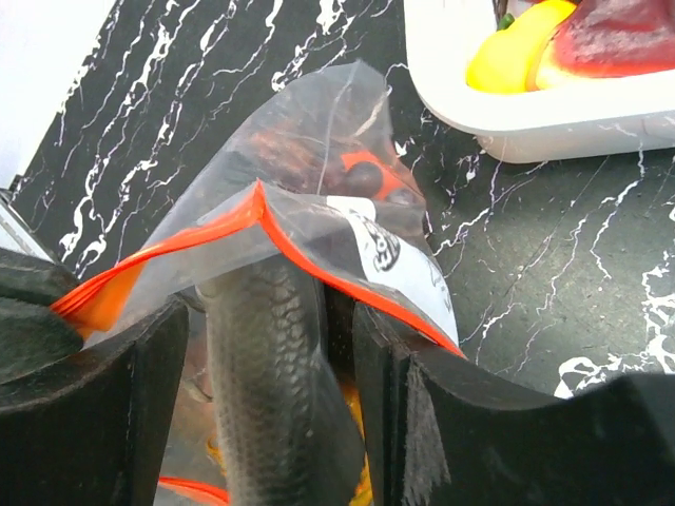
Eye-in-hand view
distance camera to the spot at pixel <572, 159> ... 0.33 m
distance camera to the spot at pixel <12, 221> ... 0.51 m
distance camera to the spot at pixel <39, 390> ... 0.07 m
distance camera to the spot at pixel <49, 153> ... 0.50 m
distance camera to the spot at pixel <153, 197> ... 0.44 m
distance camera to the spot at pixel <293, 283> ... 0.14 m
